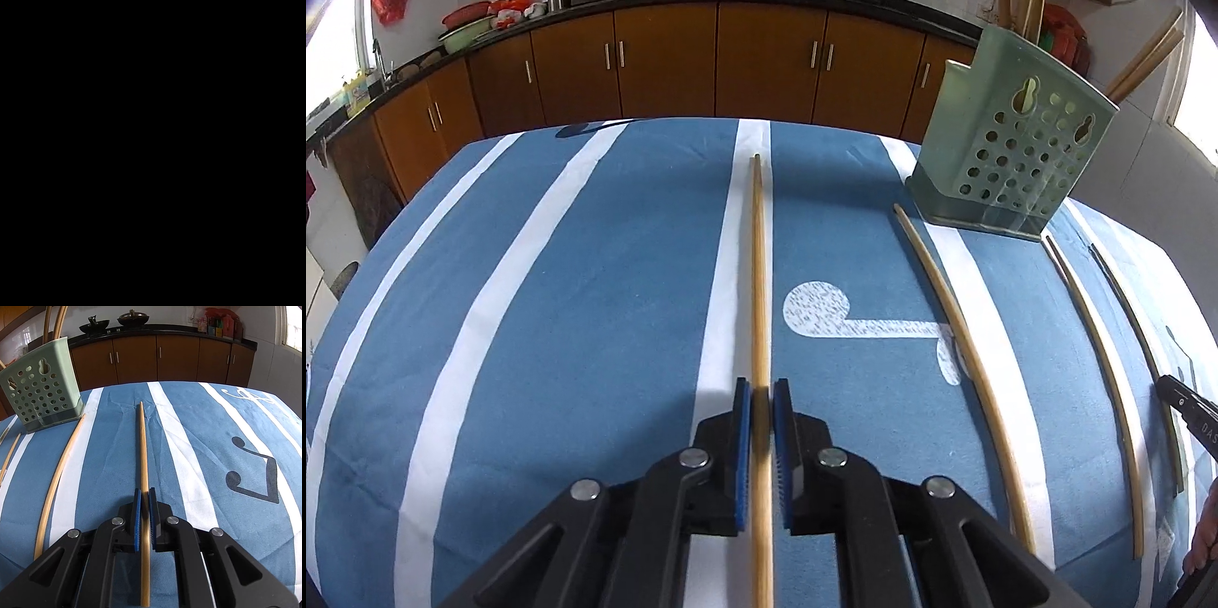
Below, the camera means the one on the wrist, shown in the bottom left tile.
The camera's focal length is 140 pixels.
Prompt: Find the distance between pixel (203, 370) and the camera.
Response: roughly 122.5 cm

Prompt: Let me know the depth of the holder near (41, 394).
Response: roughly 16.5 cm

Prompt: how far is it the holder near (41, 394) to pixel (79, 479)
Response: roughly 16.0 cm

